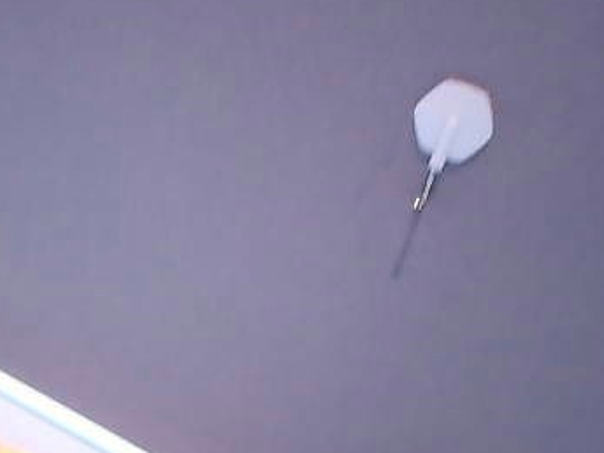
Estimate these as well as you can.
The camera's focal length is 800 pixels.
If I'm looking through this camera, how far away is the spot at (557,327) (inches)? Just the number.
13.4

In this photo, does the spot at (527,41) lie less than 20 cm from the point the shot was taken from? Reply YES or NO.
NO.

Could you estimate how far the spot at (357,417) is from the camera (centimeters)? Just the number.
38.3

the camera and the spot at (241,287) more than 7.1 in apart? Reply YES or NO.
YES.

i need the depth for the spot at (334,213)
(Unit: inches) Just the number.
13.9

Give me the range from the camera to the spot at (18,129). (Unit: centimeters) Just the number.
38.5

